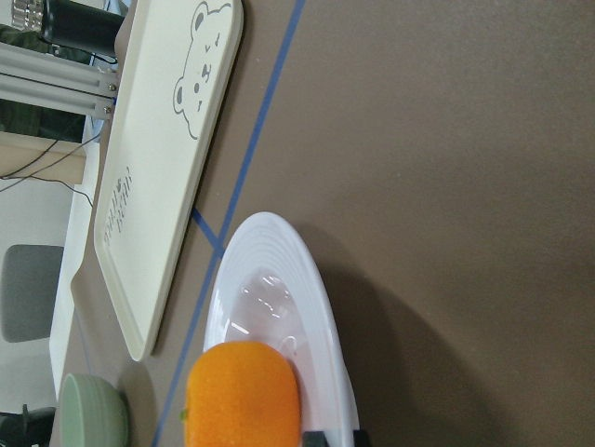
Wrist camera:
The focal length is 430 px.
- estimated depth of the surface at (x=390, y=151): 20.9 cm
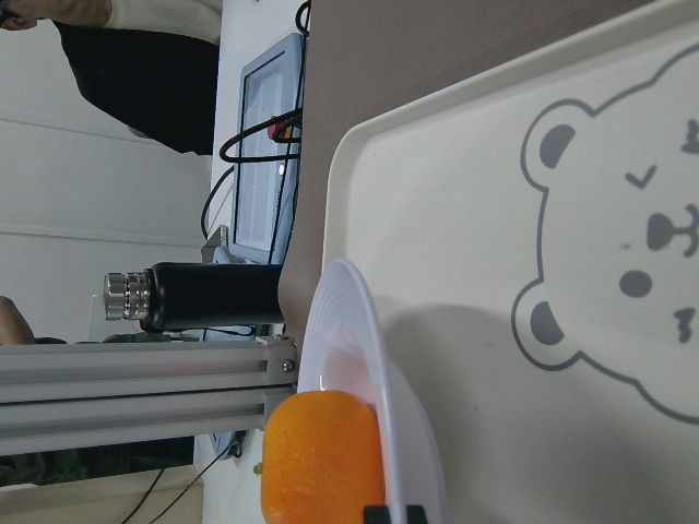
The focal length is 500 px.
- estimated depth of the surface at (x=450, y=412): 23.8 cm
